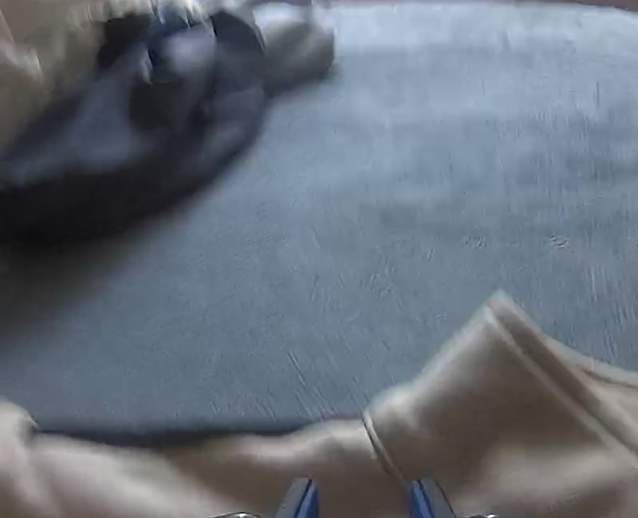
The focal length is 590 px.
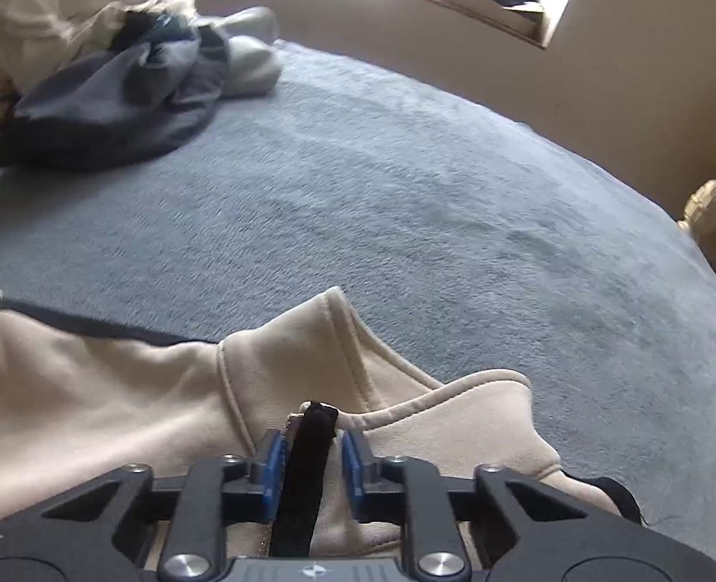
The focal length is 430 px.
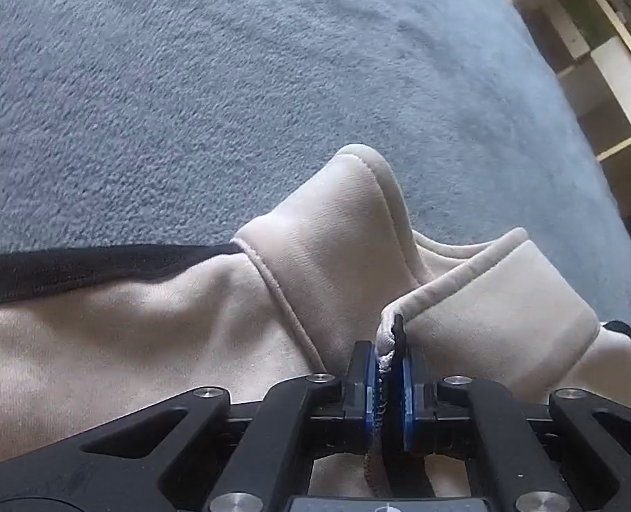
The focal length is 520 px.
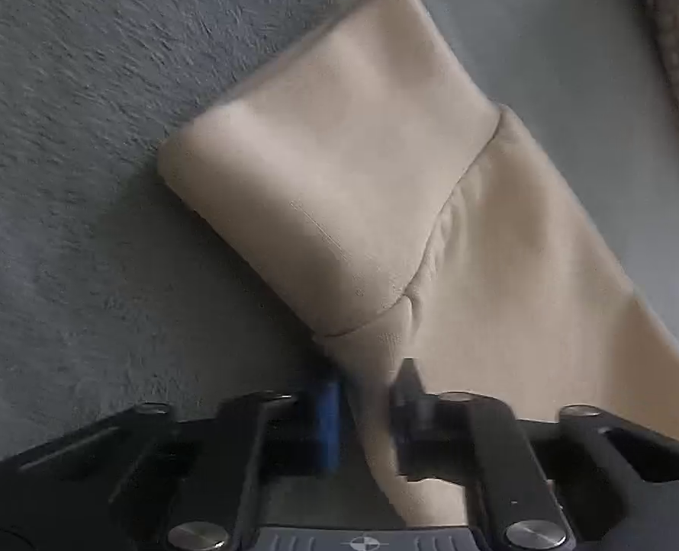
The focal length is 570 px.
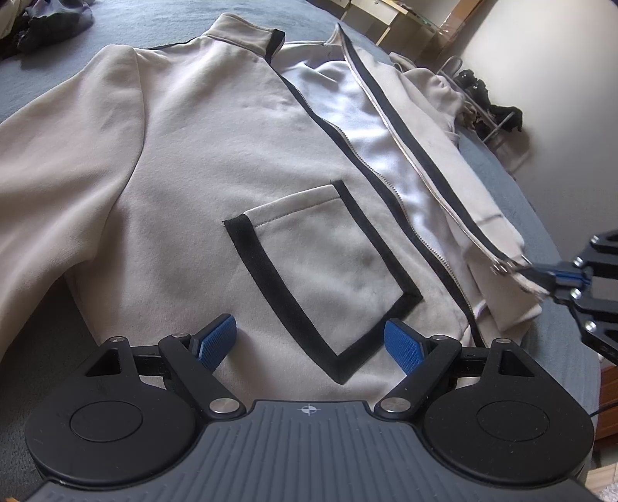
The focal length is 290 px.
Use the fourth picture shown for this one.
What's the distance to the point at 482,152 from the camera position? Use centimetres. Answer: 17.4
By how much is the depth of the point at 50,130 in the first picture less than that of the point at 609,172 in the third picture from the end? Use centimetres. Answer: 82.8
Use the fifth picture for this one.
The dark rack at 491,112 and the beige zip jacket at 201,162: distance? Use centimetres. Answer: 146.3
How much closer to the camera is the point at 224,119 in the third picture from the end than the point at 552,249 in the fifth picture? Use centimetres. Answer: 31.7
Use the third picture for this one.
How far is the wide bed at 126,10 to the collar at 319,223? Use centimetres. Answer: 11.2
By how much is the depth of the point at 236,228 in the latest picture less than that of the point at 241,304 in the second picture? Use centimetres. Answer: 6.2
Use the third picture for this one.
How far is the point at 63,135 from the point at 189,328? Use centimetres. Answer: 6.7
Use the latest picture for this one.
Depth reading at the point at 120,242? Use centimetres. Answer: 12.9
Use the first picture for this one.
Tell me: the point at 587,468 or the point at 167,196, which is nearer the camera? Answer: point at 587,468
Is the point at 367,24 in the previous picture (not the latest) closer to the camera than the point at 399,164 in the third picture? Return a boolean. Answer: true
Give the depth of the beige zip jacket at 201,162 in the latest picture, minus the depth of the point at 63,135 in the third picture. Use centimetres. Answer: 4.5
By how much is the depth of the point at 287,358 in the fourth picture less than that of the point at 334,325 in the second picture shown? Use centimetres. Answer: 4.1
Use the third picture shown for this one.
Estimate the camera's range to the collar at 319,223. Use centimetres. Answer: 14.8
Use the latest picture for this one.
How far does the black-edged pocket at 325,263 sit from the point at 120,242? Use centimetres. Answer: 12.5
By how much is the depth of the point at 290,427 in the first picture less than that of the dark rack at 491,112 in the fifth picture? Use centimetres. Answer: 89.5
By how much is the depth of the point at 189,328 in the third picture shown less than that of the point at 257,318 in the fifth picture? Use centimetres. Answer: 2.6
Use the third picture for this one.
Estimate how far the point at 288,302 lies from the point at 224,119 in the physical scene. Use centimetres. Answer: 8.2
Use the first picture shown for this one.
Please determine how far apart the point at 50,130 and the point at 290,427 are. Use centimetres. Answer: 24.1
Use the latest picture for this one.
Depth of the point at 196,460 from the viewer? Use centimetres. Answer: 4.0
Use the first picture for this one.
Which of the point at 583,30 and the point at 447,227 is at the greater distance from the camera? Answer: point at 583,30
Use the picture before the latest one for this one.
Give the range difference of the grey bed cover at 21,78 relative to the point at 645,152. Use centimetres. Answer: -17.9
